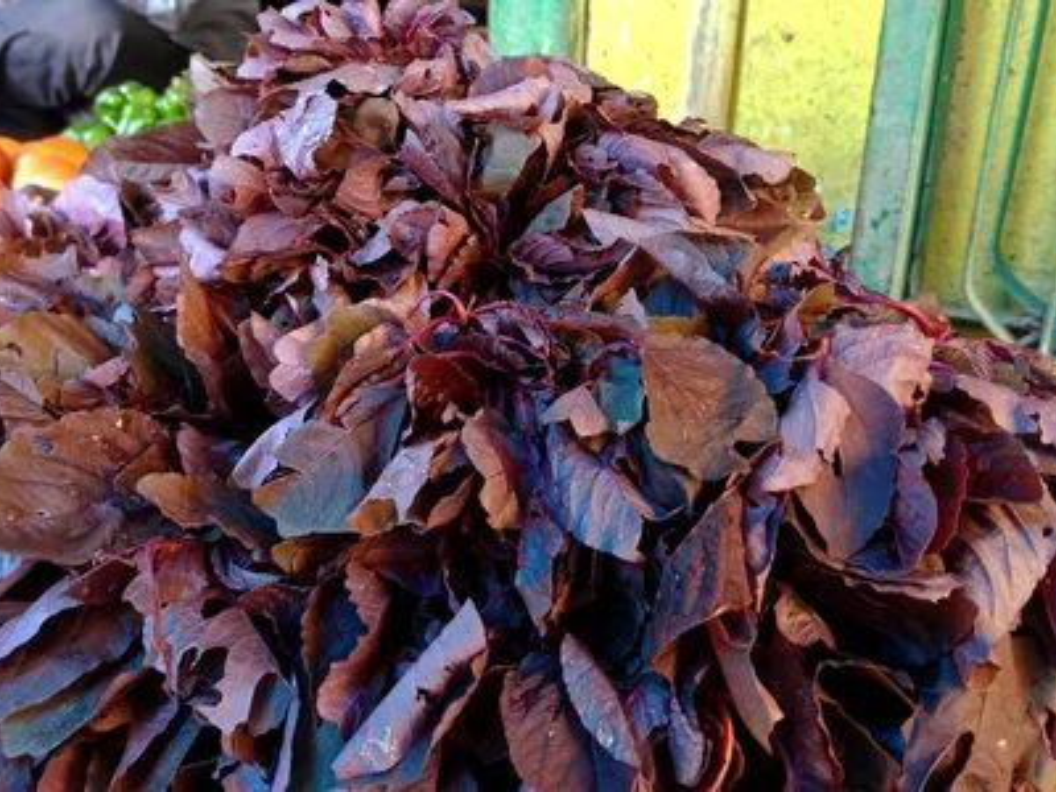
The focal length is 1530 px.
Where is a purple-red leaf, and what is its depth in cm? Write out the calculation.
Position in the image: (413, 700)
Opposite edges: (347, 780), (479, 616)
Size in pixels = sqrt((479 - 347)^2 + (780 - 616)^2) = 211 px
True size: about 6.7 cm
Distance from the camera = focal length * true size / size in pixels = 1530 * 6.7 / 211 = 48.6 cm
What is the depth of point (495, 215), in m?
0.594
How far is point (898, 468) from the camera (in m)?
0.496
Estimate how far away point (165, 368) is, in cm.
62.1
